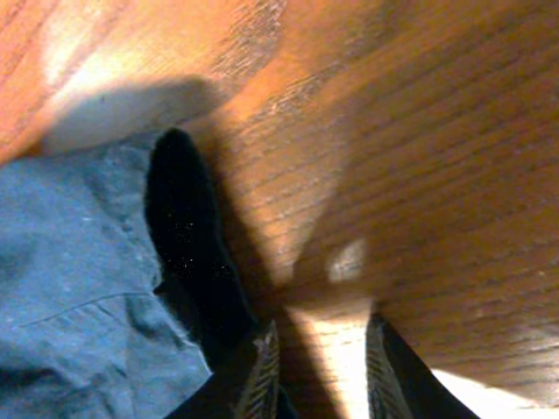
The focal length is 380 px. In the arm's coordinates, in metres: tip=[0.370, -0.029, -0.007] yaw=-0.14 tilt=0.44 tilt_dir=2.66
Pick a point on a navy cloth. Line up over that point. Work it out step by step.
Navy cloth: pixel (84, 227)
Where the gripper would land: (331, 330)
Gap right in the picture ~ -0.078 m
Gap up in the picture ~ 0.021 m
Picture right, in the arm's axes = (cos(yaw), sin(yaw)) = (cos(-0.14), sin(-0.14)) = (0.990, -0.140)
Picture up, in the arm's axes = (-sin(yaw), cos(yaw)) = (0.140, 0.990)
Move = gap right * picture right + gap up * picture up = -0.078 * (0.990, -0.140) + 0.021 * (0.140, 0.990) = (-0.074, 0.032) m
Goal = tip + move = (0.370, -0.029) + (-0.074, 0.032) = (0.296, 0.003) m
Distance to move = sqrt((-0.074)**2 + 0.032**2) = 0.081 m
Lined up before moving (within 0.02 m)? 0.081 >= 0.02, so no
